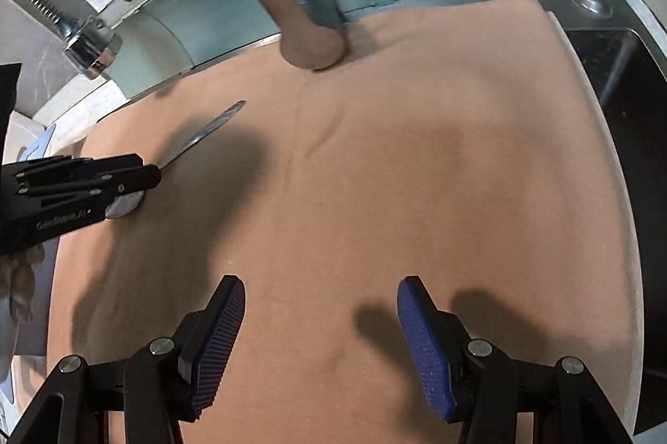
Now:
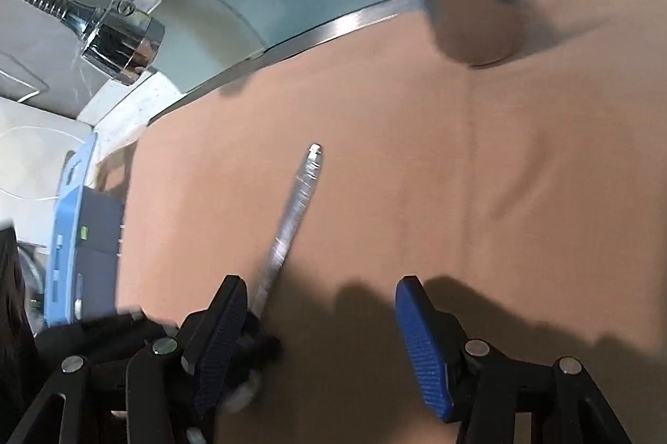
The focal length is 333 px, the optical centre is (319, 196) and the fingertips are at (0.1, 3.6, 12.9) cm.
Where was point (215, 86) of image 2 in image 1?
[152, 91]
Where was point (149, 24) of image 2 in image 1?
[112, 37]
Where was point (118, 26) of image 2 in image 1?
[92, 36]
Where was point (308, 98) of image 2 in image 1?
[211, 96]
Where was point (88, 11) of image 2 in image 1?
[73, 21]
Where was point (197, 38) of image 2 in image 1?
[144, 53]
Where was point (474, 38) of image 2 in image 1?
[308, 52]
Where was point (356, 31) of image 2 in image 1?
[251, 51]
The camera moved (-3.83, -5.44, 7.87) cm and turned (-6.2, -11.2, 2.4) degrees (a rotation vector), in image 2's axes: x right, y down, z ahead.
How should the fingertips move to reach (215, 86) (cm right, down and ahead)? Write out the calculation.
Match in image 1: (152, 91)
Lens distortion: too large to triangulate
Depth by eye ≈ 31.5 cm
Right of the camera ≈ -10.6 cm
Down from the camera ≈ -11.3 cm
From the fingertips = (right, down, depth) - fingertips = (-10.6, -11.3, 31.5) - (0.1, 3.6, 12.9) = (-10.7, -14.9, 18.6) cm
Between the fingers? no
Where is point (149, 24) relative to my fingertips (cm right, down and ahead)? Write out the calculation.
Match in image 1: (112, 37)
Lens distortion: too large to triangulate
Depth by eye ≈ 17.4 cm
Right of the camera ≈ -11.0 cm
Down from the camera ≈ -11.2 cm
From the fingertips = (right, down, depth) - fingertips = (-11.0, -11.2, 17.4) - (0.1, 3.6, 12.9) = (-11.1, -14.8, 4.5) cm
Between the fingers? no
